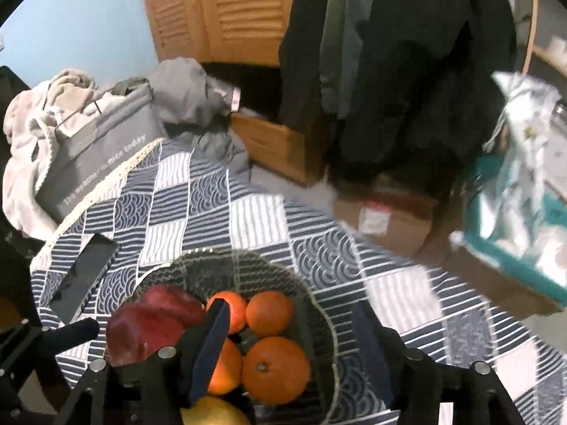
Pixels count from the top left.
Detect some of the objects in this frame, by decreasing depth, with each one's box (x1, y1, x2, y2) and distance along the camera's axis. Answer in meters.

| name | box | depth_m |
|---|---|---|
| wooden cabinet | [231, 113, 327, 186] | 0.758 |
| cardboard box | [334, 178, 437, 258] | 0.596 |
| orange fruit | [206, 291, 247, 334] | 0.242 |
| orange fruit | [246, 290, 294, 337] | 0.228 |
| red apple | [141, 284, 205, 328] | 0.223 |
| orange fruit | [208, 339, 242, 396] | 0.190 |
| orange fruit | [242, 336, 311, 405] | 0.185 |
| red apple | [106, 302, 184, 365] | 0.147 |

